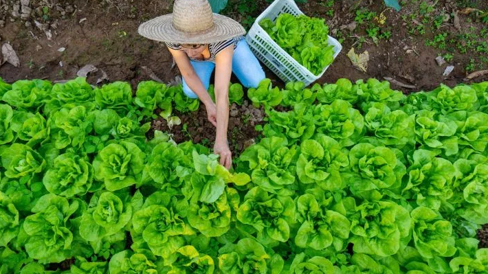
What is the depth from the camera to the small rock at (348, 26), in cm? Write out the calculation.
Edges: (340, 30), (356, 24)
Physical span across the view ≈ 21.3 cm
Span in pixels = √((356 − 340)² + (30 − 24)²) = 17 px
Focal length ≈ 320 px
Distance from the camera = focal length × physical span ÷ span in pixels = 320 × 21.3 ÷ 17 = 400.9 cm
